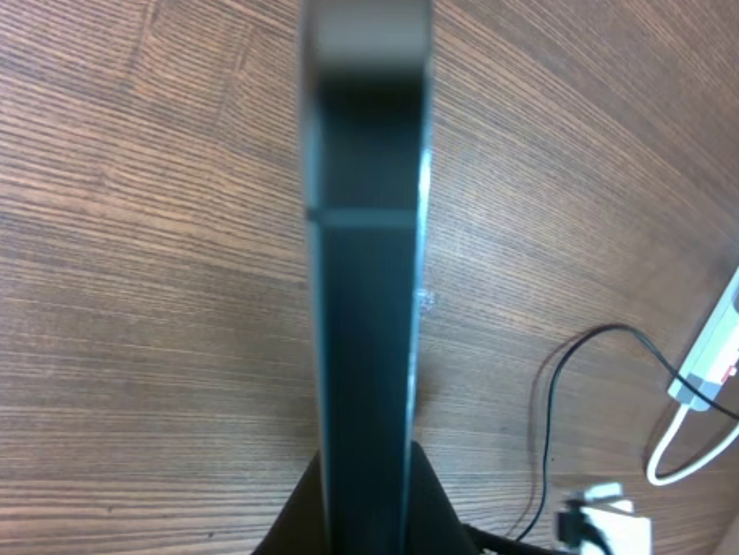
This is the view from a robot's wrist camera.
Q: From the camera's point of view, is the point at (68, 497) more than 23in away?
A: No.
Q: Between the point at (447, 397) and the point at (650, 104), what's the distance, in inches? Roughly is fine.
A: Approximately 9in.
Q: Distance of the point at (220, 63) from the lens, in inches? Roughly is fine.
A: Approximately 8in.
